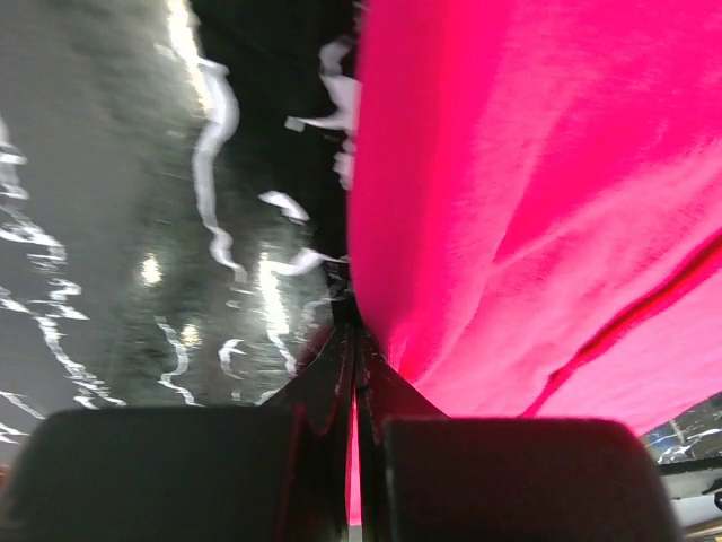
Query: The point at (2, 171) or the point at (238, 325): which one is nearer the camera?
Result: That's the point at (2, 171).
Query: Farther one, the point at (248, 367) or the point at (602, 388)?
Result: I think the point at (602, 388).
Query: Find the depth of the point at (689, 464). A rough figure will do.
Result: It's roughly 15 in from the lens.
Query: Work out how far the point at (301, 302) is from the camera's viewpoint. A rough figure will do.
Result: Looks like 5 in.
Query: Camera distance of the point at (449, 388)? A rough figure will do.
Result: I'd estimate 7 in.
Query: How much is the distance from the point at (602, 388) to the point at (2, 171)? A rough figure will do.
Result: Around 9 in, point to point.
